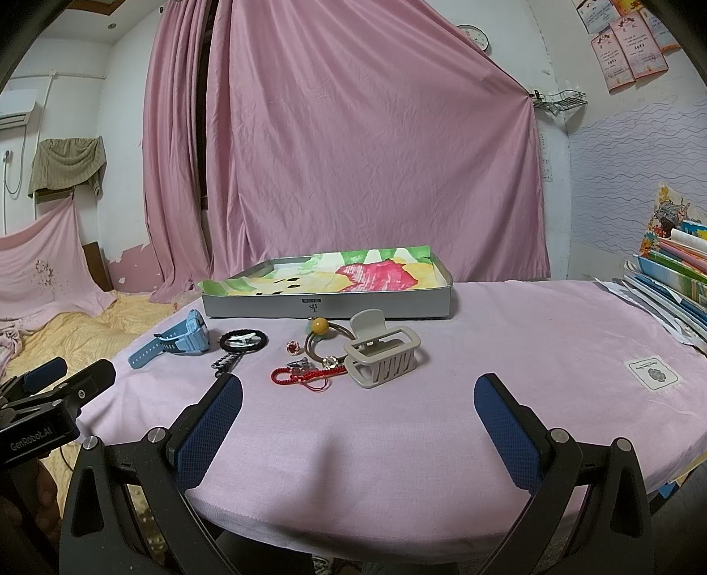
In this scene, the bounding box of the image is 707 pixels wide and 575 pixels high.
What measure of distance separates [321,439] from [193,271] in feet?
5.531

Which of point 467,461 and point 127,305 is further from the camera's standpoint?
point 127,305

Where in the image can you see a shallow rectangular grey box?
(329,304)

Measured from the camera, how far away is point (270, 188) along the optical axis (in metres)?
1.105

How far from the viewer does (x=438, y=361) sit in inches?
9.12

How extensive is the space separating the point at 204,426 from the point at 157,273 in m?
2.087

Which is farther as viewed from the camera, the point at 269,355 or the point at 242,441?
the point at 269,355

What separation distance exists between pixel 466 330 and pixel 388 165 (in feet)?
3.169

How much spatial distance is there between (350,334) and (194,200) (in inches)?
58.05

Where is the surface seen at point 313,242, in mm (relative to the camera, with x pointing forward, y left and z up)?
(1143, 170, 190)

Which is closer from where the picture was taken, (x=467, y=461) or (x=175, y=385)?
(x=467, y=461)

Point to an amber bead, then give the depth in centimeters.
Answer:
(319, 326), 28.1 centimeters

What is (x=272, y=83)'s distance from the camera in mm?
1001

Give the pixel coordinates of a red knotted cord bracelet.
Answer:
(304, 376)

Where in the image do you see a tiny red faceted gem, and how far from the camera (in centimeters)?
(293, 348), 26.5 centimeters

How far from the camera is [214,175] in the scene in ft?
3.633

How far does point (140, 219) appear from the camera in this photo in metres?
1.510

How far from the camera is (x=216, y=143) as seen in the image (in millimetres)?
1070

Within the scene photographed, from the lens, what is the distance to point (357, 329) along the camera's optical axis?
0.230 metres

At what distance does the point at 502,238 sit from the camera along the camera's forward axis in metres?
1.049

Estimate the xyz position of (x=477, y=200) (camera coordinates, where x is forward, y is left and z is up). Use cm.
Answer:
(103.0, -51.8, 36.8)
